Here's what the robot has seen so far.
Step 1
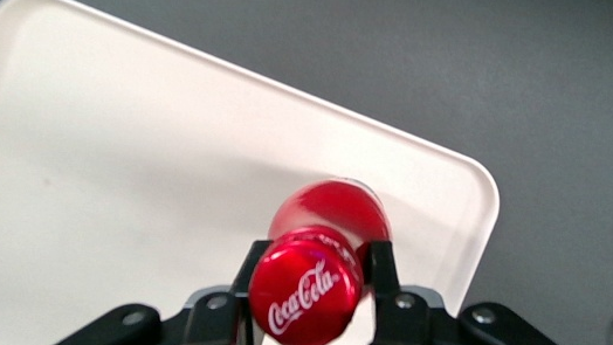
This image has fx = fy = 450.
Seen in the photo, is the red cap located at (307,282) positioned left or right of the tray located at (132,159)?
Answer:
Right.
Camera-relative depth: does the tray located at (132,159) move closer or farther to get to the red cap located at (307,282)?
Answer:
Closer.
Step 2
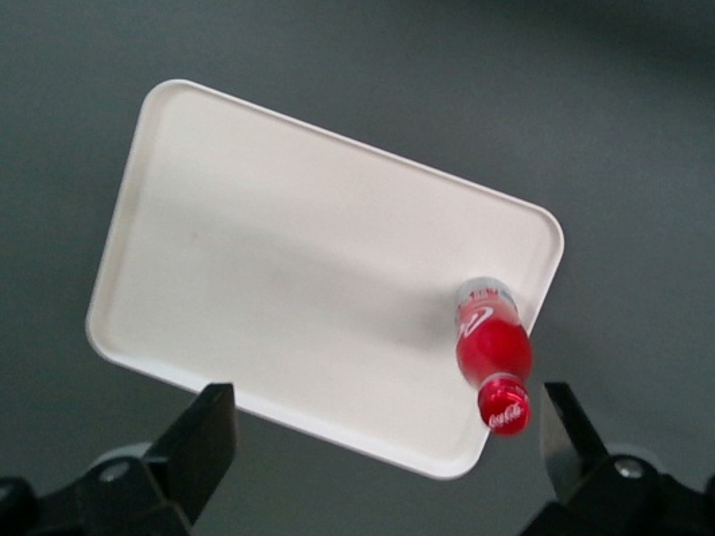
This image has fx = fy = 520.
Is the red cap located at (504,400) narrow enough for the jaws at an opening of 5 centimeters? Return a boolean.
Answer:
True
